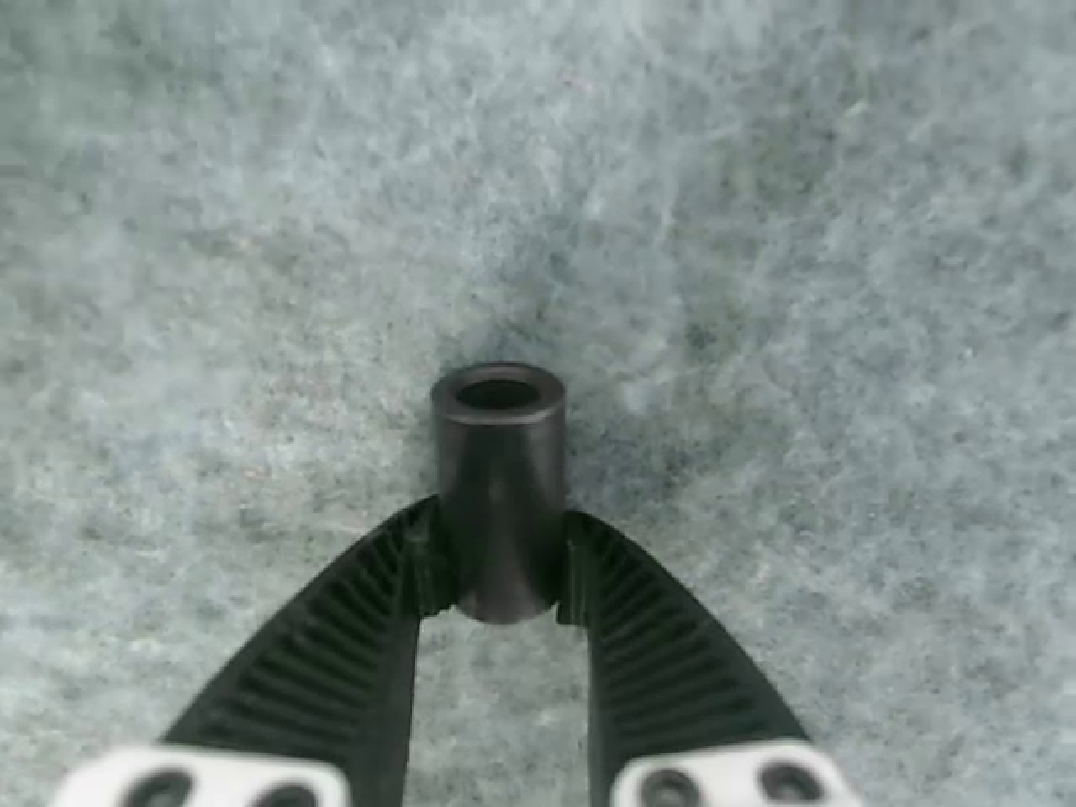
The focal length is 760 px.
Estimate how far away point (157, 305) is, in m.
0.115
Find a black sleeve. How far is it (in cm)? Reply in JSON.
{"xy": [498, 446], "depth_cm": 10.2}
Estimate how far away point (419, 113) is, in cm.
10.8
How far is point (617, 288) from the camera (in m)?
0.114
